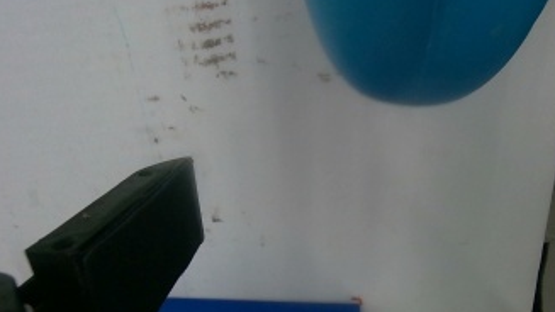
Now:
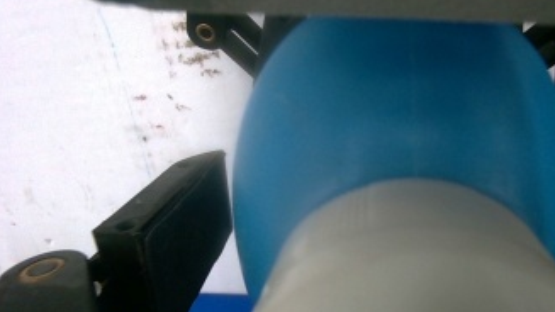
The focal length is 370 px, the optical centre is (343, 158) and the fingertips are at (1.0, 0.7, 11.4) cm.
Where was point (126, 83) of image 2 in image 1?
[139, 84]
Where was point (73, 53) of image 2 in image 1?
[86, 52]
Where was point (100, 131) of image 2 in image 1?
[111, 132]
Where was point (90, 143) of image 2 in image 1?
[100, 144]
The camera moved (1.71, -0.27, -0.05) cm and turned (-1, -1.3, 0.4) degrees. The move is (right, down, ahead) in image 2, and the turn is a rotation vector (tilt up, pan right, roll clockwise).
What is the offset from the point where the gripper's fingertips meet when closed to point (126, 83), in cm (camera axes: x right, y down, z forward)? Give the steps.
Match in image 1: (139, 84)
Lens distortion: small
Without the rotation = (139, 84) rotated by (1, 1.3, -0.4) degrees = (149, 80)
Shift in x = 149 - 126 = 23 px
Pixels from centre = 149 - 343 = -194 px
Depth = (focal length * move right - pixels from centre * move ahead) / shift = (370 * 1.71 - (-194) * (-0.05)) / 23 = (632.7 - 9.7) / 23 = 623 / 23 = 27.1 cm
Right of the camera = (x - centre x) * depth / focal length = (126 - 343) * 27.1 / 370 = -15.9 cm
Down from the camera = (y - centre y) * depth / focal length = (83 - 158) * 27.1 / 370 = -5.5 cm
Offset = (right, down, depth) - fingertips = (-15.9, -5.5, 27.1) - (1.0, 0.7, 11.4) = (-16.9, -6.2, 15.7) cm
Between the fingers? no
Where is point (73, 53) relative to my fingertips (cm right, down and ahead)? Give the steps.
Match in image 1: (86, 52)
Lens distortion: small
Without the rotation = (86, 52) rotated by (1, 1.3, -0.4) degrees = (96, 48)
Shift in x = 96 - 73 = 23 px
Pixels from centre = 96 - 343 = -247 px
Depth = (focal length * move right - pixels from centre * move ahead) / shift = (370 * 1.71 - (-247) * (-0.05)) / 23 = (632.7 - 12.35) / 23 = 620.35 / 23 = 27.0 cm
Right of the camera ≈ -19.9 cm
Down from the camera ≈ -7.7 cm
Offset = (right, down, depth) - fingertips = (-19.9, -7.7, 27.0) - (1.0, 0.7, 11.4) = (-20.9, -8.4, 15.6) cm
Between the fingers? no
